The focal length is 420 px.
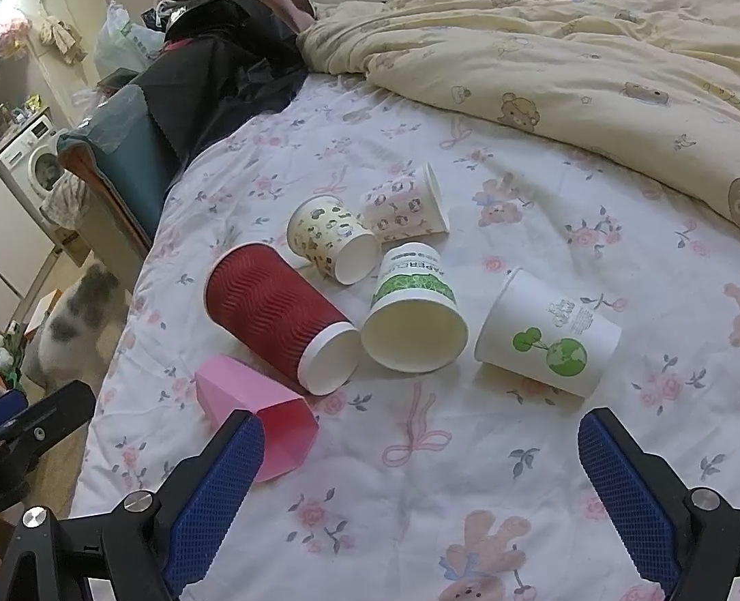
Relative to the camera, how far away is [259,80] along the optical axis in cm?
97.2

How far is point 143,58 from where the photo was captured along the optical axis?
924 millimetres

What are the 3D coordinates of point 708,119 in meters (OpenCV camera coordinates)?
(0.329, -0.183, 0.285)

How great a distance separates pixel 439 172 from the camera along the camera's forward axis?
475mm

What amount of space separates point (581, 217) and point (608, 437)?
0.305 metres

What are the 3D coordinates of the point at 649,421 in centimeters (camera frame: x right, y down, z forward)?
(17.8, 8.0, 21.9)

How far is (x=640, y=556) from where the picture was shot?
6.2 centimetres

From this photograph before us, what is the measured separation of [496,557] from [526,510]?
0.035 m

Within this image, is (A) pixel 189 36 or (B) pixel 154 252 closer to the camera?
(B) pixel 154 252

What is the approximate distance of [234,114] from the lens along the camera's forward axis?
0.819m

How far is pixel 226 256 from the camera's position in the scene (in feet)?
1.120

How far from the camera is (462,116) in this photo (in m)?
0.538

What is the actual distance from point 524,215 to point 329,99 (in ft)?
1.677

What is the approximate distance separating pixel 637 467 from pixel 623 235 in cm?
30.0

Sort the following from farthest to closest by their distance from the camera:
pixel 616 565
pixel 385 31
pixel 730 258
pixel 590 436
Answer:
1. pixel 385 31
2. pixel 730 258
3. pixel 616 565
4. pixel 590 436

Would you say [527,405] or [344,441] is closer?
[527,405]

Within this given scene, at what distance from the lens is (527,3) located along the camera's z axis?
654 millimetres

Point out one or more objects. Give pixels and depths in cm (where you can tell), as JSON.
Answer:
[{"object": "red ribbed cup", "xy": [281, 315], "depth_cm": 31.0}, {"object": "cream bear-print duvet", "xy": [711, 69], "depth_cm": 34.4}, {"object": "green band", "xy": [414, 284]}, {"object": "pink faceted cup", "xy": [247, 388], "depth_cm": 28.2}]
